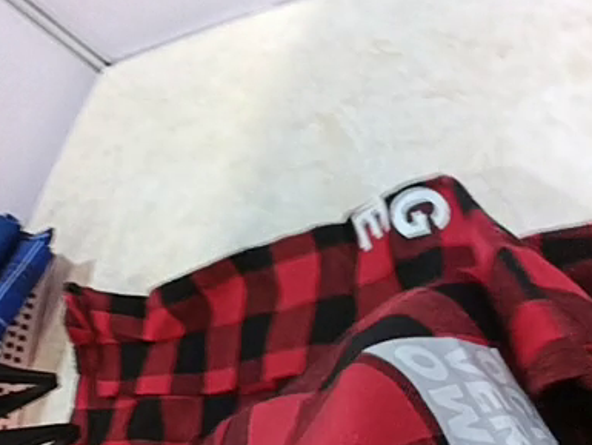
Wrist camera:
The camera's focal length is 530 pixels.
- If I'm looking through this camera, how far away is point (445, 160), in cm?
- 40 cm
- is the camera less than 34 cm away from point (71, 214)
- no
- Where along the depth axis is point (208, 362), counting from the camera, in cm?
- 42 cm
